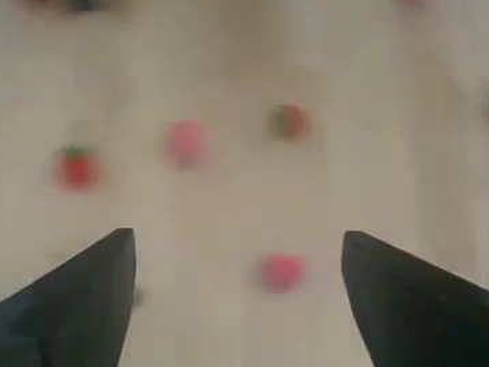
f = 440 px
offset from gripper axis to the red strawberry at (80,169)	Left: 0.098 meters / down: 0.045 meters
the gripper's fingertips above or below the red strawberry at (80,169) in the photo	Below
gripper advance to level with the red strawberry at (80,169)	0.218 meters
